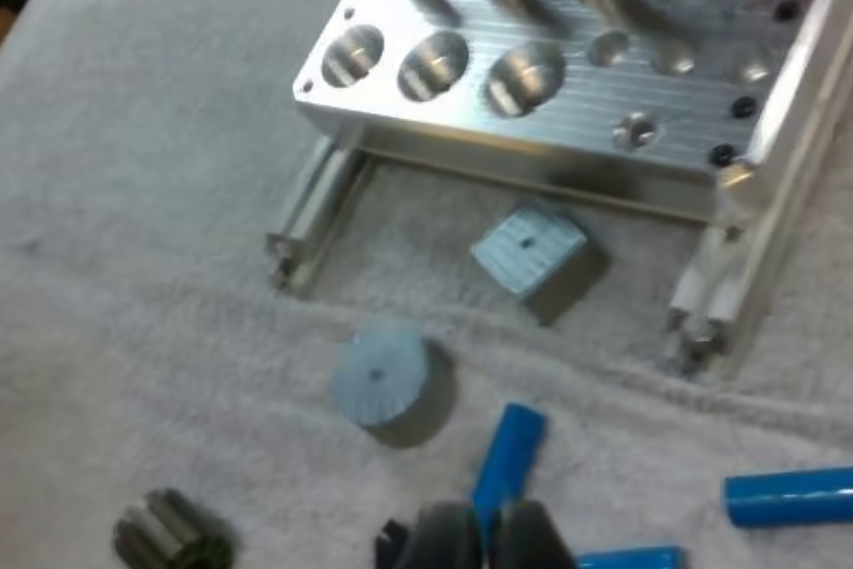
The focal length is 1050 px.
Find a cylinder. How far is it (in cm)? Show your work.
Position in the image: (509, 450)
Endpoints: (480, 466), (524, 482)
Apparent span = sqrt((524 - 480)**2 + (482 - 466)**2) = 47 px
Actual span ~ 1.9 cm
Distance = focal length * actual span / apparent span = 1050 * 1.9 / 47 = 42.4 cm
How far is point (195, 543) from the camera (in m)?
0.462
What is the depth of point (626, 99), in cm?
42.9
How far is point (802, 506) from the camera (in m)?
0.367
